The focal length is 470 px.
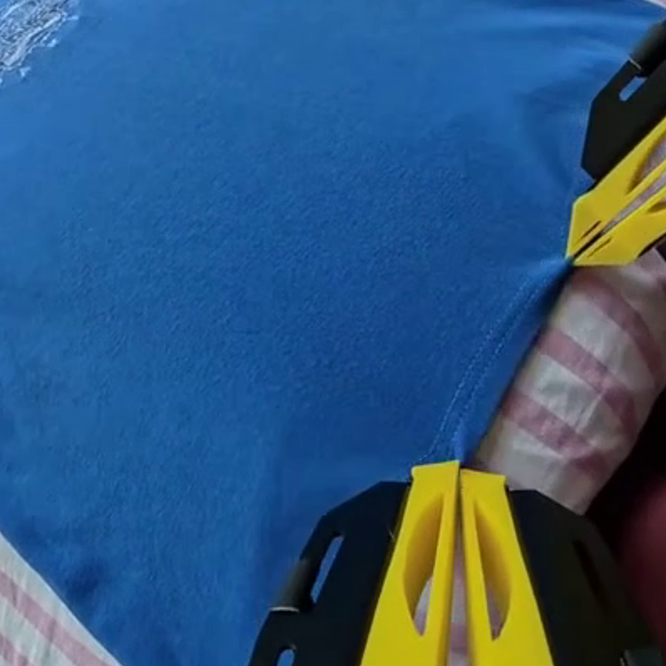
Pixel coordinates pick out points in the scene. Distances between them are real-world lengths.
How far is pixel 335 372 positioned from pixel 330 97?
0.496 ft

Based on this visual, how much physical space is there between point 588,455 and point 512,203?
0.131m

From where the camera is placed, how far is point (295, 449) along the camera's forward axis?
20.1 cm

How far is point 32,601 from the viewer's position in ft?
0.667

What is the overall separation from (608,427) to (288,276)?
0.173 meters

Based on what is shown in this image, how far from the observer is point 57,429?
21.7 cm

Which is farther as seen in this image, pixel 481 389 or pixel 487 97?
pixel 487 97

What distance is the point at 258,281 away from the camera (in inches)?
8.77

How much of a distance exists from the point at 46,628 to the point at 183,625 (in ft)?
0.299

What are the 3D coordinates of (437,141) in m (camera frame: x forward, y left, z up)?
(0.236, -0.049, 0.101)

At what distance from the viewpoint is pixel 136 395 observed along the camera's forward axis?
0.216 m

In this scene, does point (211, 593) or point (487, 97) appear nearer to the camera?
point (211, 593)

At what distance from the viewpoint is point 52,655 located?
0.195 m

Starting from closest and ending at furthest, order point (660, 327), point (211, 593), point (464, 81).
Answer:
point (211, 593) → point (660, 327) → point (464, 81)

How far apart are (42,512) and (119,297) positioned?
0.112m

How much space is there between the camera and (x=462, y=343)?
205mm

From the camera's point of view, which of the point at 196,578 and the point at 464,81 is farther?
the point at 464,81

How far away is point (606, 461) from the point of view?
0.211 metres

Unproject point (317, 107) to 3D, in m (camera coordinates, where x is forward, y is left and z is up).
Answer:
(0.248, 0.013, 0.121)

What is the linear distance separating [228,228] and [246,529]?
14.0 cm

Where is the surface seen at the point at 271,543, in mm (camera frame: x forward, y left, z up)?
(192, 29, -89)

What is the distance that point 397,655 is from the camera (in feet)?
0.209

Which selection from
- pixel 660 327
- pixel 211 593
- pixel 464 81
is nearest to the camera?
pixel 211 593
